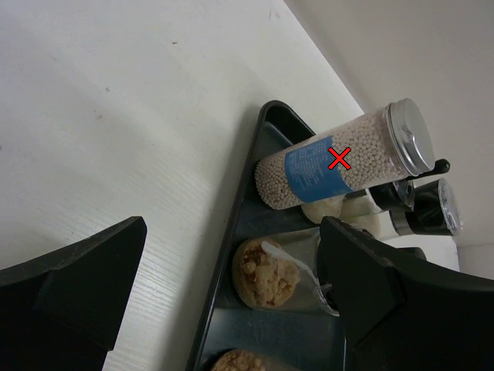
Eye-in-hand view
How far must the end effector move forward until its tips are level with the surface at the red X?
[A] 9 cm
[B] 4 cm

A

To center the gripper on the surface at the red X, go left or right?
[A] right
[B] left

A

